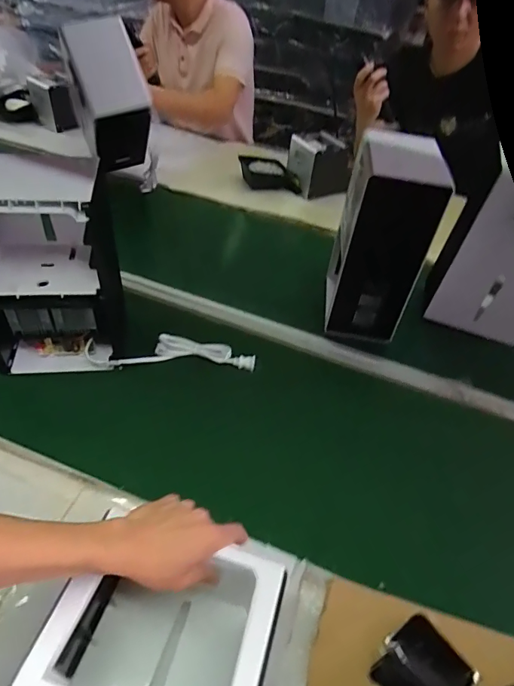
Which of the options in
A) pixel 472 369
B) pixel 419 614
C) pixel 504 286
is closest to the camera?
pixel 419 614

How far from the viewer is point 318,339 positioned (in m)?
0.952

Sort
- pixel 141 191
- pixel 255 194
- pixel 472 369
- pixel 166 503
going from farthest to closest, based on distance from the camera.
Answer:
1. pixel 255 194
2. pixel 141 191
3. pixel 472 369
4. pixel 166 503

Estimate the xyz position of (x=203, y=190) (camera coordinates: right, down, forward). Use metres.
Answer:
(-0.161, -0.457, 1.347)

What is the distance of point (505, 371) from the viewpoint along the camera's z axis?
99.8 centimetres

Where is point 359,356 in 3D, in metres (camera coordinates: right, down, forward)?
(0.216, 0.029, 0.944)

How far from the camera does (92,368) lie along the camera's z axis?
83.4 cm

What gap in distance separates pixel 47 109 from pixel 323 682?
1.837 m

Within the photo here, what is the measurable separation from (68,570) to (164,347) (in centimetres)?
51.3

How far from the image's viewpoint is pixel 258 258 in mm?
1317

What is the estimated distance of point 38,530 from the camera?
1.310 ft

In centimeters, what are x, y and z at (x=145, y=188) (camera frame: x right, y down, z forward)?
(-31.7, -43.8, 127.3)

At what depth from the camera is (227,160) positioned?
1.337 metres

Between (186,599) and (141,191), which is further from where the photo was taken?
(141,191)

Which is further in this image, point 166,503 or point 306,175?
point 306,175

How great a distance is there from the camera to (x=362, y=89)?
1186mm

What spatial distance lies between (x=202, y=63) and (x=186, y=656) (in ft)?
5.780

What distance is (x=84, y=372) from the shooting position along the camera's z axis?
0.834m

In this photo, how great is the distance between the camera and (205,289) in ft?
4.328

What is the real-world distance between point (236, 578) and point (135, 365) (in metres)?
0.430

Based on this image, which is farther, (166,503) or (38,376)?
(38,376)

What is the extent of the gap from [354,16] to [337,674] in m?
2.816

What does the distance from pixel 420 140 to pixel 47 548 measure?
2.826ft
